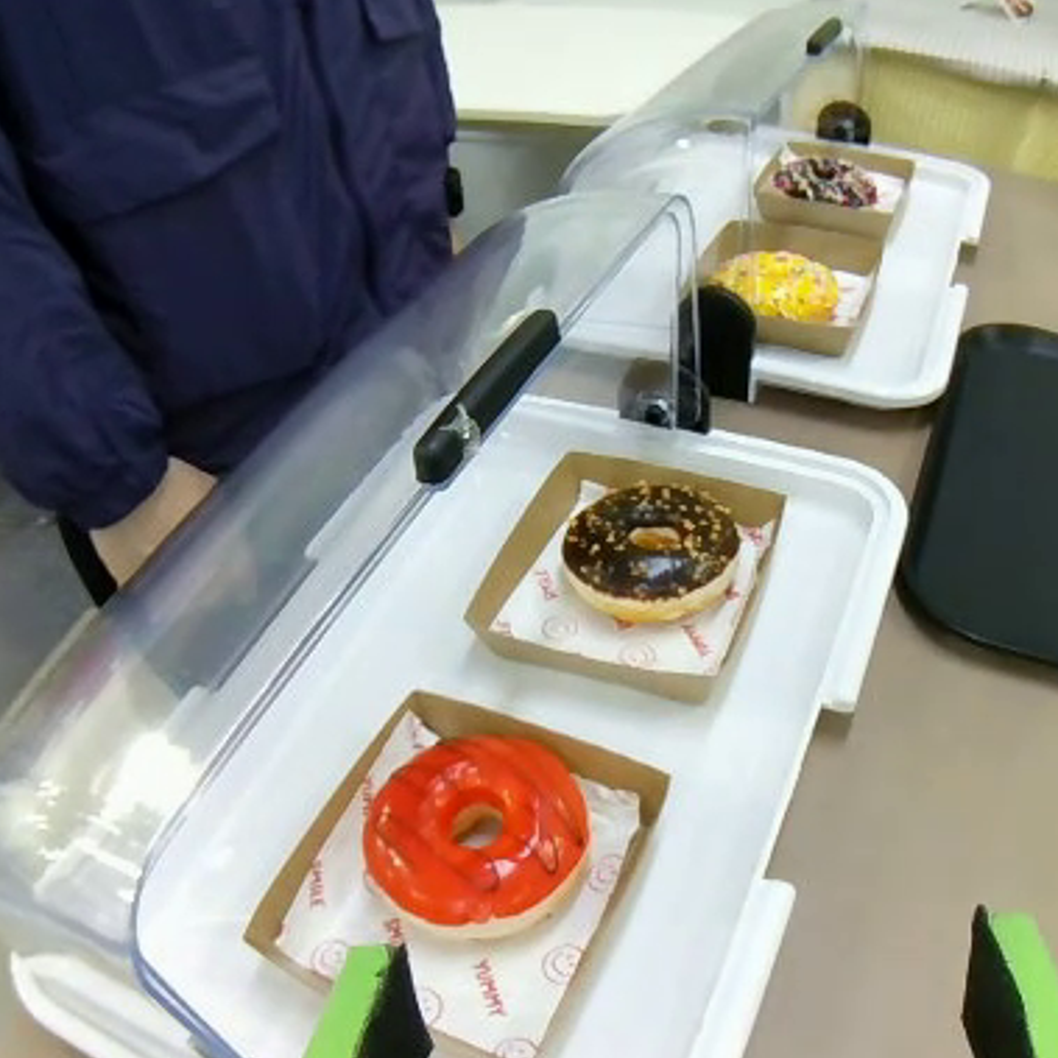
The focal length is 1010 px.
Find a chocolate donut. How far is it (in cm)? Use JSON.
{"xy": [654, 548], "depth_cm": 53.7}
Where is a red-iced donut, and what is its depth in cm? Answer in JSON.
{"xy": [456, 886], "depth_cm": 39.7}
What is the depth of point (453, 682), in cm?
51.0
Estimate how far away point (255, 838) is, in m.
0.451
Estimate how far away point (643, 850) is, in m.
0.428
